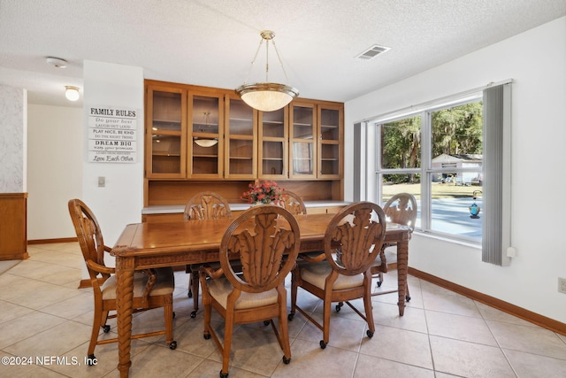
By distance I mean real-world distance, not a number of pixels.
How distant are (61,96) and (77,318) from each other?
3.76 metres

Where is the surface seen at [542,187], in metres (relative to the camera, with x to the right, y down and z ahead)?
(2.09, -0.01, 2.44)

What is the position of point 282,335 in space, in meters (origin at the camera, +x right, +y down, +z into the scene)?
(0.00, 0.91, 1.89)

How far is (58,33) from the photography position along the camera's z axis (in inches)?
102

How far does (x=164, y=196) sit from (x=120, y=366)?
9.05ft

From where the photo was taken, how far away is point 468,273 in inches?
118

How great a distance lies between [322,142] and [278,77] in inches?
55.9

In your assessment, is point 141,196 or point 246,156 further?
point 246,156

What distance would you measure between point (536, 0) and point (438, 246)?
2.30 metres

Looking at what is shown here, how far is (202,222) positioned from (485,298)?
2.70m

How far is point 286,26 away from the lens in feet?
7.97

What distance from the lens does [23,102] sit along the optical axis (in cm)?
440

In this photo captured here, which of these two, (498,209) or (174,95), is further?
(174,95)

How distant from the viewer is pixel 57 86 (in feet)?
13.7

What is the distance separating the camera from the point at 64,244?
17.3 feet

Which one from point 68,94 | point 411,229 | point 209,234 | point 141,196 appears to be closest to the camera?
point 209,234

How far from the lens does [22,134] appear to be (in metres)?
4.43

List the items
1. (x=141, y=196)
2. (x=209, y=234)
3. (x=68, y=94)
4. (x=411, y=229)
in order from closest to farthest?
(x=209, y=234) → (x=411, y=229) → (x=141, y=196) → (x=68, y=94)

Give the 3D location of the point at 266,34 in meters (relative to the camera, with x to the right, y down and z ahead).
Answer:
(-0.14, -1.30, 2.55)

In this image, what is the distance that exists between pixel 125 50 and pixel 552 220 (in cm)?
402

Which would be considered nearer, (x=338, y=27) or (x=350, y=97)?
(x=338, y=27)

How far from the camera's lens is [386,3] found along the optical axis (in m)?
2.14

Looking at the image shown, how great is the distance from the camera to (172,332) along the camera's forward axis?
2229 mm
